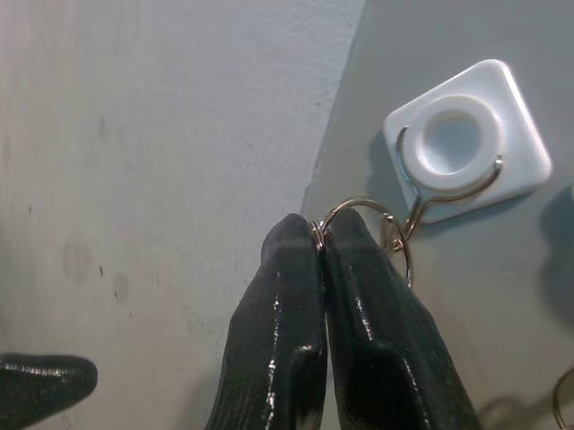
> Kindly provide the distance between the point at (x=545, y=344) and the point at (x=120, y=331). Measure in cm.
28.4 centimetres
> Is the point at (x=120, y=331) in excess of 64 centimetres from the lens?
no
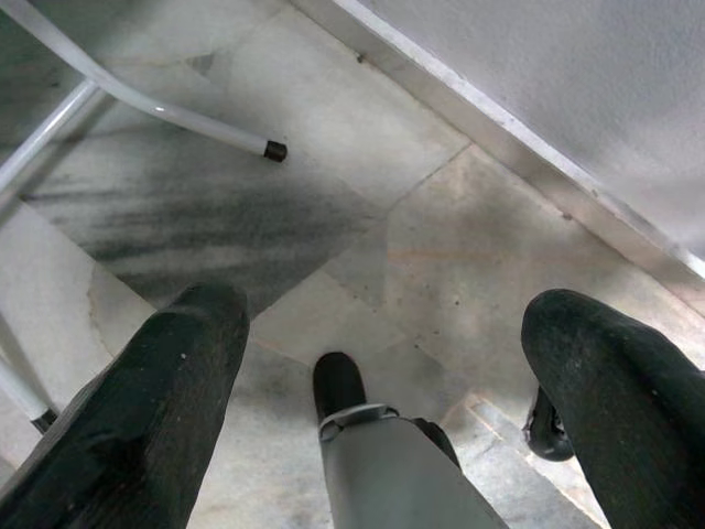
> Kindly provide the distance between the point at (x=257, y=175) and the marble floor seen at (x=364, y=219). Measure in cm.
17.5 centimetres
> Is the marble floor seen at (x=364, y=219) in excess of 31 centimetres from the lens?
yes
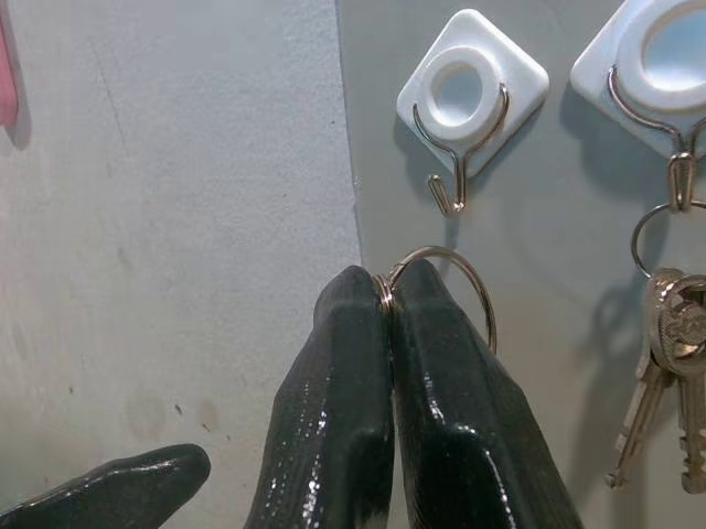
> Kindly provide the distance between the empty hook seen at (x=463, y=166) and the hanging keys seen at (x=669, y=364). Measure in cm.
7.8 centimetres
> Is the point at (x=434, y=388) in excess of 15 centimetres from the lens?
no
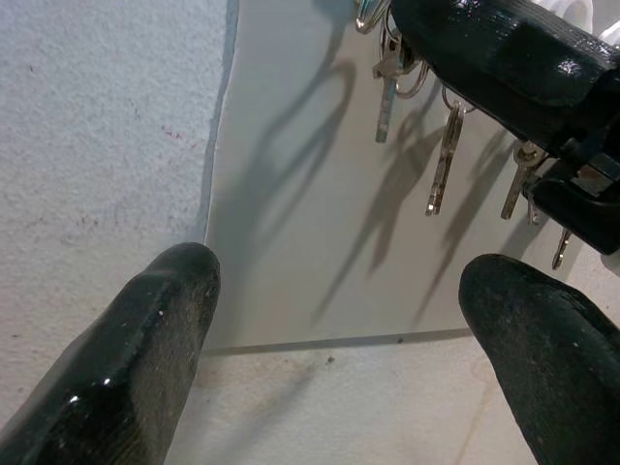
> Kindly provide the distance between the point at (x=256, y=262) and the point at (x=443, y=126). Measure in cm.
12.4 centimetres
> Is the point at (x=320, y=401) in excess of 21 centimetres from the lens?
yes
